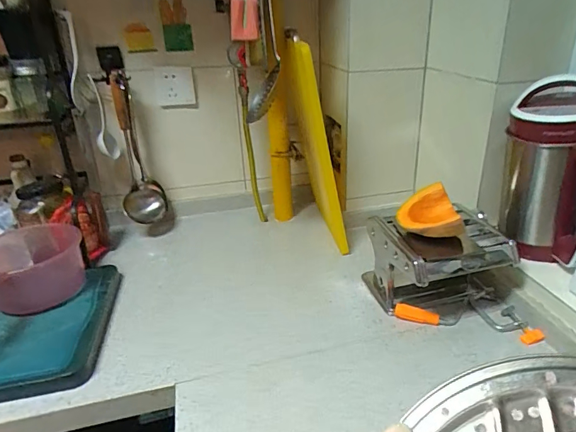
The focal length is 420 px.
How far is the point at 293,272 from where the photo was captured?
91.5 cm

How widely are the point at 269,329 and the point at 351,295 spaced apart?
0.579ft

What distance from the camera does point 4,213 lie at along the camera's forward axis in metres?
1.100

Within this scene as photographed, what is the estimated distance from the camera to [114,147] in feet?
3.572

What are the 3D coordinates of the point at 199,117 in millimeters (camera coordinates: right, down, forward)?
(-242, -271, 1174)

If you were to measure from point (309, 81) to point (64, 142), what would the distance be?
58.4 centimetres

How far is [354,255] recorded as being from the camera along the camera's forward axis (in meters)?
0.959

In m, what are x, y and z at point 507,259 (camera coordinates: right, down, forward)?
(0.366, 0.073, 0.677)

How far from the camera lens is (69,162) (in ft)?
3.438

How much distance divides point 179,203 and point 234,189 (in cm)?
16.4

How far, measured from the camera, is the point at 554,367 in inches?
10.52

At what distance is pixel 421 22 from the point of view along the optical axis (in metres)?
0.921

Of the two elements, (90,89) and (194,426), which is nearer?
(194,426)

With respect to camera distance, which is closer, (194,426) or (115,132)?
(194,426)

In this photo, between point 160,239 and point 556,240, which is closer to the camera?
point 556,240

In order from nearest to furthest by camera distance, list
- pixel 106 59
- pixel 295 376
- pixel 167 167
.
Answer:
pixel 295 376
pixel 106 59
pixel 167 167

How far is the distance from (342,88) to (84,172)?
2.266 ft

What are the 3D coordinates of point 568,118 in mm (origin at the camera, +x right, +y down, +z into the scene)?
(429, -150, 614)

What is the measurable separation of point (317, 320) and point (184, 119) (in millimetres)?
717

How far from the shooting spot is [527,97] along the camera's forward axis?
67.1 cm

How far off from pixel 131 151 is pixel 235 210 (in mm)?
313

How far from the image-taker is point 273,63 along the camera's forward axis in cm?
85.9

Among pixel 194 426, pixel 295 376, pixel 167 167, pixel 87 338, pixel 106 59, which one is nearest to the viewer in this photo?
pixel 194 426
